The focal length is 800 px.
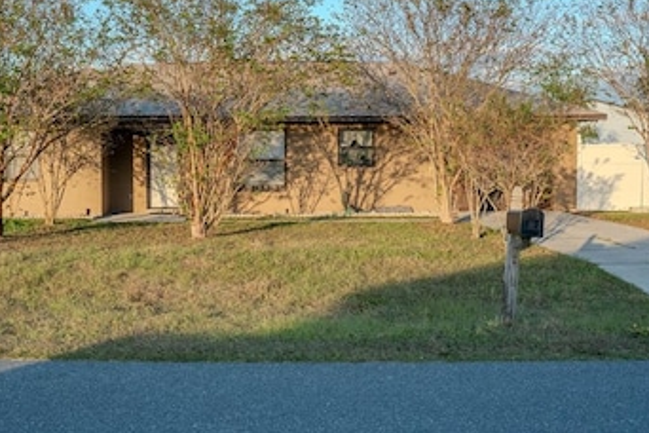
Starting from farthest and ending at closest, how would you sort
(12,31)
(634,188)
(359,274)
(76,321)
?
(634,188), (12,31), (359,274), (76,321)

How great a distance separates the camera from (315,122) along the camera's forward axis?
18.1 meters

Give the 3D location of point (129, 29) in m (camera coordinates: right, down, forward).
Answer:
(-3.18, -3.05, 12.64)

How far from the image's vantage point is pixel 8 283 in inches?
377

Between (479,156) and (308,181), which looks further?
(308,181)

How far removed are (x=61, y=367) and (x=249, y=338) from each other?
172 centimetres

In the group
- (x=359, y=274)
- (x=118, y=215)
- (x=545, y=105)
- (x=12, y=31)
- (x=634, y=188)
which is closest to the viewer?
(x=359, y=274)

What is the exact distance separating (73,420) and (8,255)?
7608mm

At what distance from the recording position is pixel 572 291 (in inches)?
376

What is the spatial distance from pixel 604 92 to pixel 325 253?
9.88 m

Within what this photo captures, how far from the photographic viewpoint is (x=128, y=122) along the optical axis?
16974 millimetres

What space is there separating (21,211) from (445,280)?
11570mm

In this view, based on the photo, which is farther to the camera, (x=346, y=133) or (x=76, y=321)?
(x=346, y=133)

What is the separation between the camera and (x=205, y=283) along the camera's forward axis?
989 cm

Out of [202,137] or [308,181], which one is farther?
[308,181]

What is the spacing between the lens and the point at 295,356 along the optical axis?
6.32 metres

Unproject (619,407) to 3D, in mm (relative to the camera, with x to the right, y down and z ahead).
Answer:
(1797, 1161, 5108)

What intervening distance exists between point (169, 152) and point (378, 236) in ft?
13.8

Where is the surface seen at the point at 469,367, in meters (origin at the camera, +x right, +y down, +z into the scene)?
(1.06, 1.10, 6.04)

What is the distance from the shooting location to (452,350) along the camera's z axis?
6.58 meters

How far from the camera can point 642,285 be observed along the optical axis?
996 centimetres

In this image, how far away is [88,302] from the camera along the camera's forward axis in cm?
874

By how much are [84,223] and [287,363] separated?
37.7 ft
